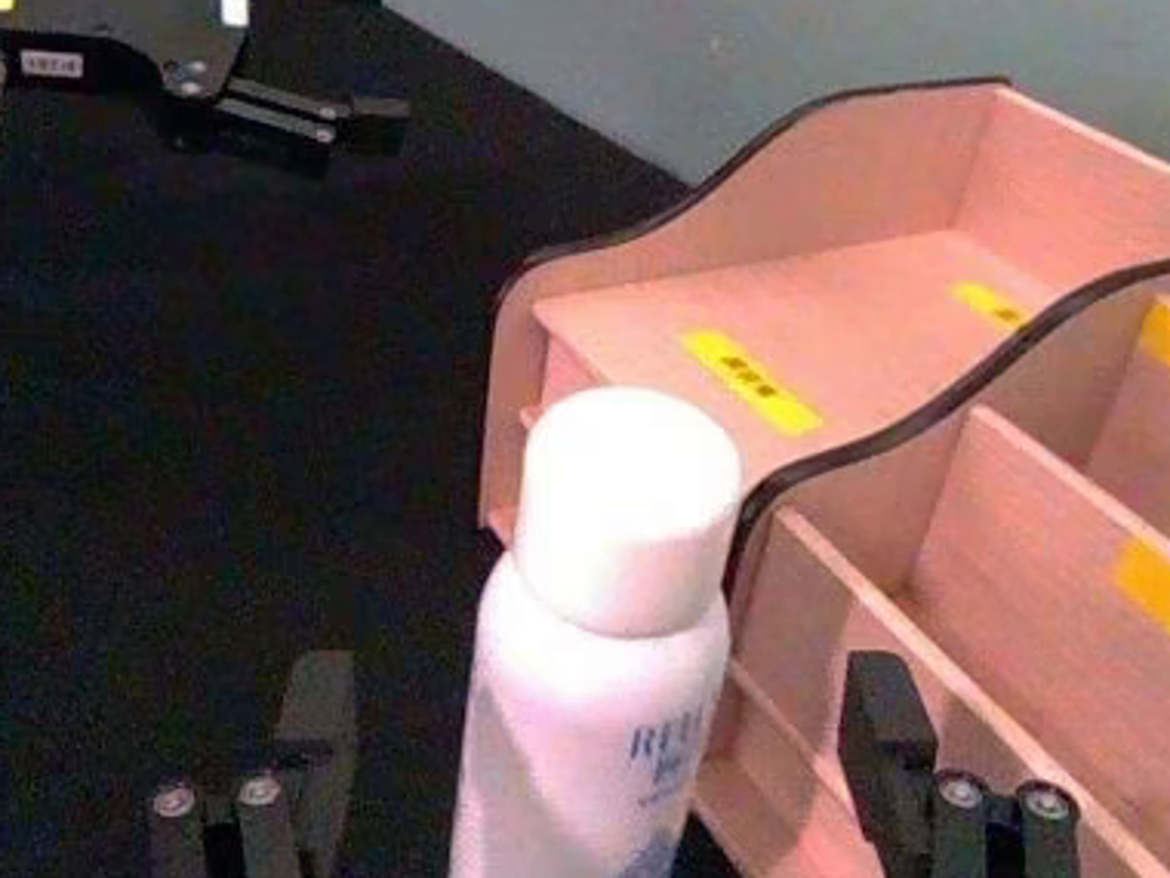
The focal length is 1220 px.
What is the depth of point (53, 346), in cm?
45.0
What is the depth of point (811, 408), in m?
0.321
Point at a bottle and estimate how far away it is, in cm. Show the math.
Pixel: (601, 620)
Endpoints: (475, 664), (720, 695)
Span in pixels = √((720 − 475)² + (695 − 664)²) = 247 px
Physical span ≈ 4.1 cm
Distance from the camera = focal length × physical span ÷ span in pixels = 1220 × 4.1 ÷ 247 = 20.3 cm
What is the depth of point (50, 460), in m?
0.395
